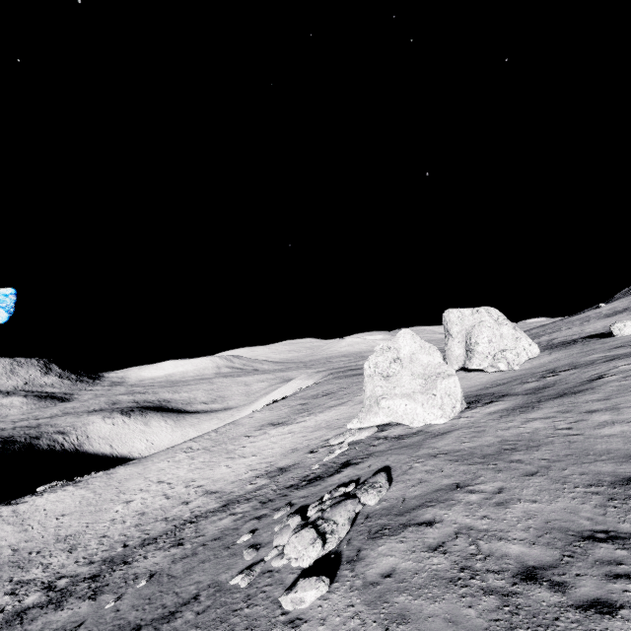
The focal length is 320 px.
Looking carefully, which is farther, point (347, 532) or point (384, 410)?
point (384, 410)

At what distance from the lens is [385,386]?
2025cm

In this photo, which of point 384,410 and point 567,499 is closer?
point 567,499

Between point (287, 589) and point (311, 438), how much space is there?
1872 cm

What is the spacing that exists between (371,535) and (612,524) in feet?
19.0

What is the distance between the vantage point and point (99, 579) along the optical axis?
16.6 meters

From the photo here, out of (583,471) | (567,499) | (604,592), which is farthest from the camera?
(583,471)

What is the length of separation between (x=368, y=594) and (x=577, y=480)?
6471mm

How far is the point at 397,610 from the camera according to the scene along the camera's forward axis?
6.42 meters

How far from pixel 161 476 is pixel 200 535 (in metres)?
20.6

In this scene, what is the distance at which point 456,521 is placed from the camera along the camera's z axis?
8.63m

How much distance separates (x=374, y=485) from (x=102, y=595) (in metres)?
13.8

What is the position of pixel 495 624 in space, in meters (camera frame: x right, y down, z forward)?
(3.14, 5.39, 5.50)

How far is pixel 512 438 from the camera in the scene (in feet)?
42.3

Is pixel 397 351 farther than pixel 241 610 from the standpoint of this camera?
Yes

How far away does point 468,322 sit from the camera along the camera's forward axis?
29.1 meters

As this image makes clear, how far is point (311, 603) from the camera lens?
24.5ft

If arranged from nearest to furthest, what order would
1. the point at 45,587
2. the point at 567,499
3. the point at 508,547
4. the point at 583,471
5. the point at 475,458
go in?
the point at 508,547 → the point at 567,499 → the point at 583,471 → the point at 475,458 → the point at 45,587

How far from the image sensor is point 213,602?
31.4 feet

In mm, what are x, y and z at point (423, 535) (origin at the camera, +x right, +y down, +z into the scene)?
(2901, 5920, 8477)

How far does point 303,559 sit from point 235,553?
4.87 meters

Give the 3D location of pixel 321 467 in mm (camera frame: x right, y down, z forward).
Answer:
(378, 8985, 18609)

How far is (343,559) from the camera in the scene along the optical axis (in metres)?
8.70
